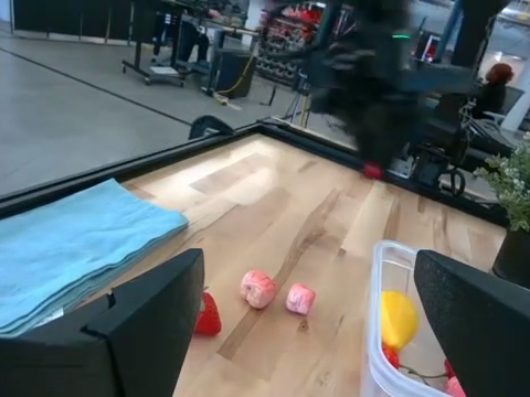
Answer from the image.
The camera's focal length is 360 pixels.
[request] I'm trying to tell which is farther from the camera, the strawberry at column 208, row 326 or the container at column 384, row 381. Tell me briefly.
[reply] The strawberry is deeper.
[request] What distance separates the pink fruit at column 257, row 288 from the camera in mm? A rough figure will do. Tell me briefly.
[reply] Roughly 314 mm.
[request] What does the pink fruit at column 257, row 288 measure across in mm? A rough figure will do. Tell me briefly.
[reply] About 32 mm, judging by the image.
